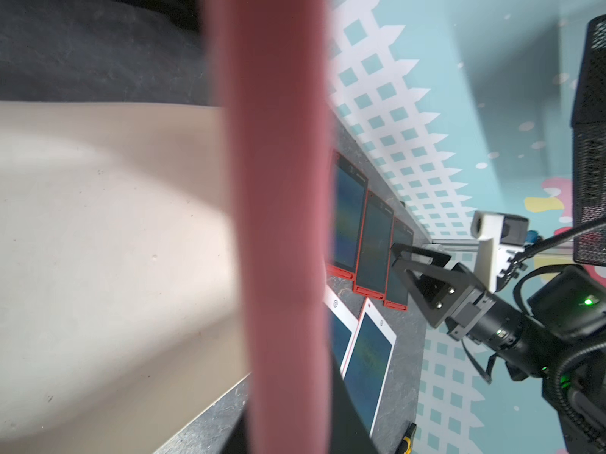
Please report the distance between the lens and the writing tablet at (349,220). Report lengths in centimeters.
54.2 centimeters
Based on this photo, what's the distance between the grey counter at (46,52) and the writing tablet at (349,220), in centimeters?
48.2 centimeters
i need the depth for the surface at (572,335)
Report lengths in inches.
10.6 inches
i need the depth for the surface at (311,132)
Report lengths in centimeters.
4.7 centimeters
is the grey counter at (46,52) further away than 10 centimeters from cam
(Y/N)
Y
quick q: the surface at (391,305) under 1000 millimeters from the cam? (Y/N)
Y
